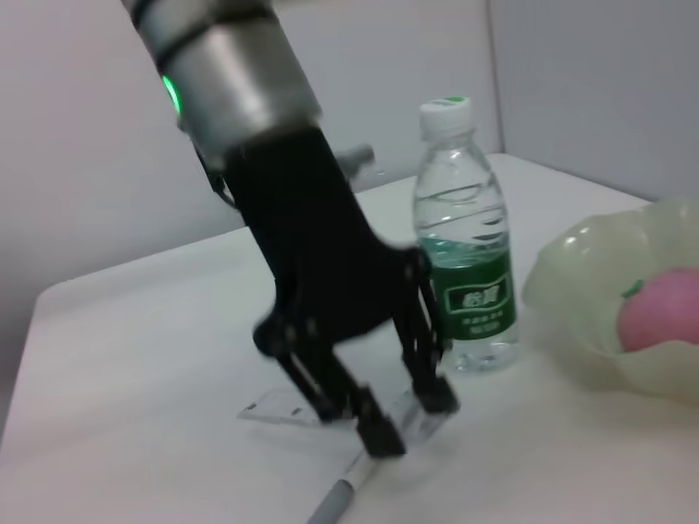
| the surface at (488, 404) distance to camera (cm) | 41 |
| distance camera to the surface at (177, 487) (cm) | 40 |
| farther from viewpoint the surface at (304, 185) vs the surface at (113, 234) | surface at (113, 234) |
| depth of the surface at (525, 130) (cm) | 82 |
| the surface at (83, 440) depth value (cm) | 46 |
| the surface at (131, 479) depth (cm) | 41 |
